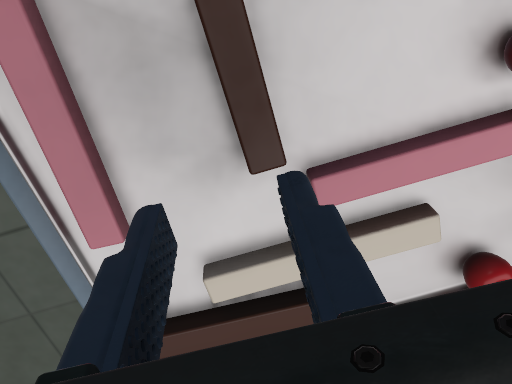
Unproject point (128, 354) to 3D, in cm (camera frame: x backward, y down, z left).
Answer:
(-9.0, 3.6, 2.8)

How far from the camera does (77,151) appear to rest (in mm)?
192

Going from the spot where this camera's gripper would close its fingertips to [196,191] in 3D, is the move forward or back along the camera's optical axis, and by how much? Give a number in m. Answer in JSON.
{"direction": "forward", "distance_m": 0.072}

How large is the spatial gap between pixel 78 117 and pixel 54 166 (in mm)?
26

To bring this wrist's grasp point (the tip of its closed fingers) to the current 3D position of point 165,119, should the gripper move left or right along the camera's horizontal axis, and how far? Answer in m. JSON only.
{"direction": "left", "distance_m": 0.034}

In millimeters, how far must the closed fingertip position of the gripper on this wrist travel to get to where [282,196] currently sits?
29

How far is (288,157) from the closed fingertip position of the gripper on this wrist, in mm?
78

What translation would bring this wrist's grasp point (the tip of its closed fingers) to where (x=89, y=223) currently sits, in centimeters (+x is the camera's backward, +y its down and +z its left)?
(-5.8, 0.9, 7.5)

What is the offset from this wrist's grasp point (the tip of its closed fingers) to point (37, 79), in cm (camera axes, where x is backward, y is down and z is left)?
(-2.4, -5.6, 8.4)

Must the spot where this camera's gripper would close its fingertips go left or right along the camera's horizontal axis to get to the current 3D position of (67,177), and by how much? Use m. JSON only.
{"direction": "left", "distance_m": 0.081}

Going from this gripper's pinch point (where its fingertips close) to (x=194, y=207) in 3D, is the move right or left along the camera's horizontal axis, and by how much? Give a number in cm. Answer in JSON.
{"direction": "left", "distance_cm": 2.3}

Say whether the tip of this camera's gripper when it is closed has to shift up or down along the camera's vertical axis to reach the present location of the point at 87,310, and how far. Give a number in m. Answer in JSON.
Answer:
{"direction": "down", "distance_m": 0.022}

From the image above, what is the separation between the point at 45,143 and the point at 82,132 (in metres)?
0.02

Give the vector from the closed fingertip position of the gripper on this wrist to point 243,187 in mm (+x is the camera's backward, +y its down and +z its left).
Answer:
(-73, -10, -5)

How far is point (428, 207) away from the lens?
0.23 meters

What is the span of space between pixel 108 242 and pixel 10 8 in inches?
4.56

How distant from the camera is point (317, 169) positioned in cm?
21.7

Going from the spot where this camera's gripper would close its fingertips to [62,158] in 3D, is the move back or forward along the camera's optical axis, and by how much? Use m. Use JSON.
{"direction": "forward", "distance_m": 0.041}

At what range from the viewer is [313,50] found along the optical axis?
0.20 m

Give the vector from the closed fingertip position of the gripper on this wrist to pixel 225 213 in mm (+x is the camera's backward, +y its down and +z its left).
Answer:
(-80, 5, 6)
